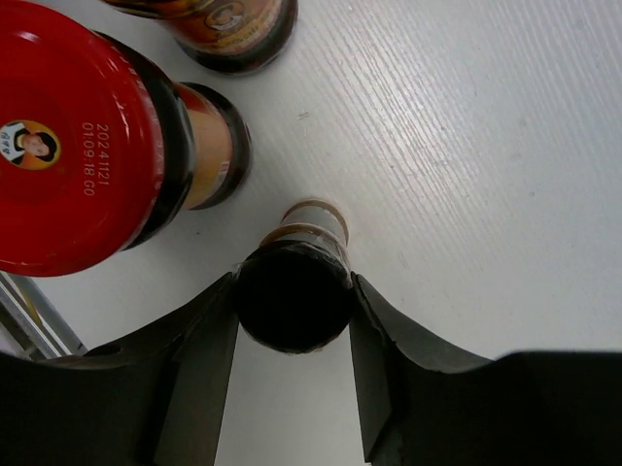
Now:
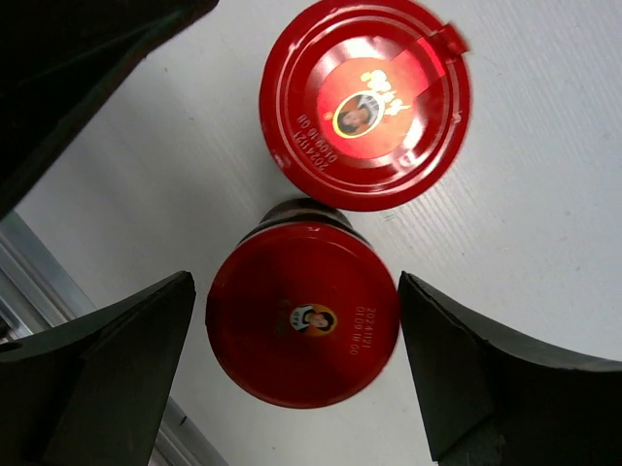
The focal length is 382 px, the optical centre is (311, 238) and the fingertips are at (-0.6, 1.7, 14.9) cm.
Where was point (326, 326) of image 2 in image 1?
[47, 154]
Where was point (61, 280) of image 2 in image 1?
out of view
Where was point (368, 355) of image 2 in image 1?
[112, 197]
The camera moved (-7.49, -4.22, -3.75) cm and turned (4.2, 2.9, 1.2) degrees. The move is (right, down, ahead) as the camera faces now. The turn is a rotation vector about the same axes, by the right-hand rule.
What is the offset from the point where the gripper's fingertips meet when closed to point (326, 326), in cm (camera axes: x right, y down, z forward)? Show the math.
Same point in image 1: (47, 154)
Lens distortion: small
Without the rotation = (47, 154) rotated by (-4.2, -2.9, -1.2) degrees = (20, 186)
Shift in x = 20 - 326 = -306 px
Pixels from centre = 20 - 311 = -291 px
Depth = (focal length * move right - pixels from centre * move ahead) / shift = (382 * (-7.49) - (-291) * (-3.75)) / (-306) = (-2861.18 - 1091.25) / (-306) = -3952.43 / (-306) = 12.9 cm
Right of the camera = (x - centre x) * depth / focal length = (326 - 311) * 12.9 / 382 = 0.5 cm
Down from the camera = (y - centre y) * depth / focal length = (326 - 238) * 12.9 / 382 = 3.0 cm
From the fingertips = (right, down, depth) - fingertips = (0.5, 3.0, 12.9) - (-0.6, 1.7, 14.9) = (1.1, 1.3, -2.0) cm
Between the fingers? yes
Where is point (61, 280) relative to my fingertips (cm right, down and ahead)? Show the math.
Same point in image 1: out of view, so can't triangulate
Depth by eye ~ 26.4 cm
Right of the camera ~ -17.5 cm
Down from the camera ~ 2.9 cm
From the fingertips = (right, down, depth) - fingertips = (-17.5, 2.9, 26.4) - (-0.6, 1.7, 14.9) = (-16.9, 1.2, 11.5) cm
Between the fingers? no
